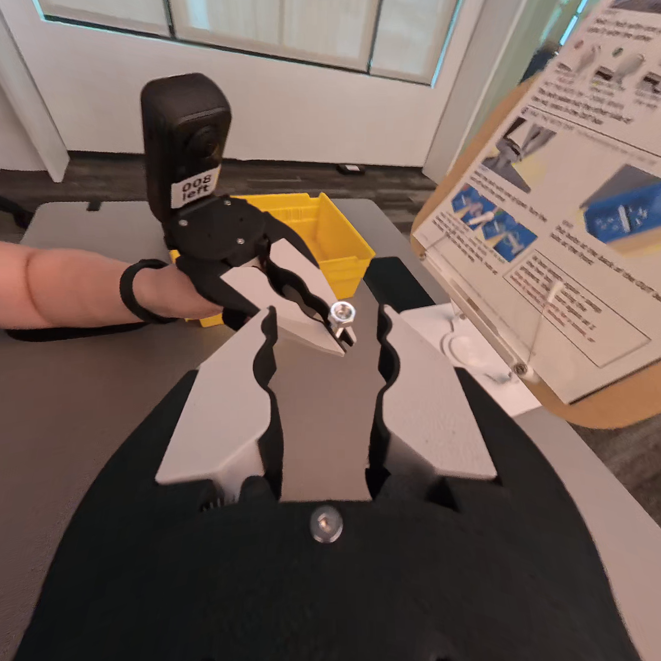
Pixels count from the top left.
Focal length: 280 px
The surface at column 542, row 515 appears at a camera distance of 2.2 inches.
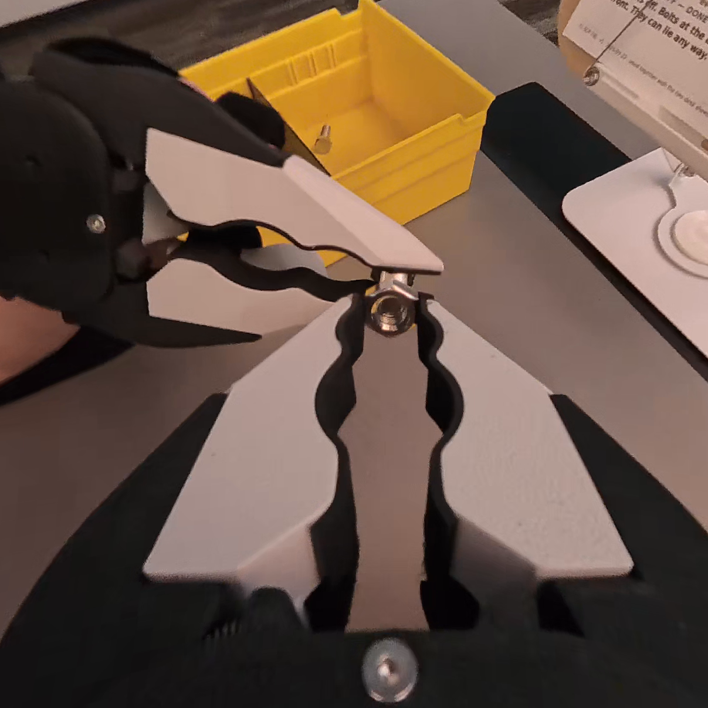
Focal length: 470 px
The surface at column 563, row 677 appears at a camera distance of 1.9 inches.
